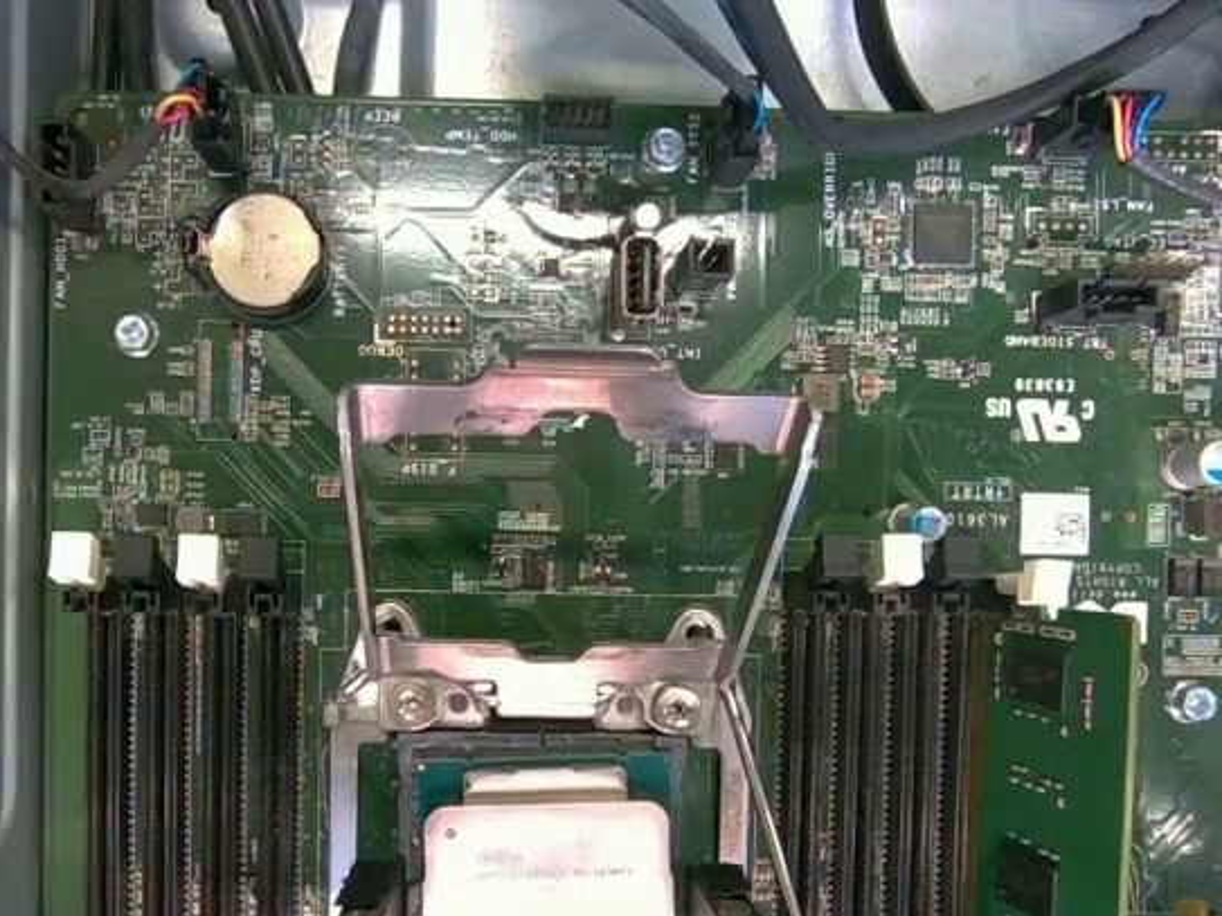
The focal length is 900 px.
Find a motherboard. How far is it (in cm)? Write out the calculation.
Position in the image: (968, 336)
Opposite edges: (631, 876), (639, 104)
Apparent span = sqrt((639 - 631)^2 + (876 - 104)^2) = 772 px
Physical span ≈ 13.7 cm
Depth = focal length * physical span / apparent span = 900 * 13.7 / 772 = 16.0 cm
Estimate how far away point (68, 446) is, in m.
0.160
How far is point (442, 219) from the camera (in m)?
0.161
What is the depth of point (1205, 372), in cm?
16.3
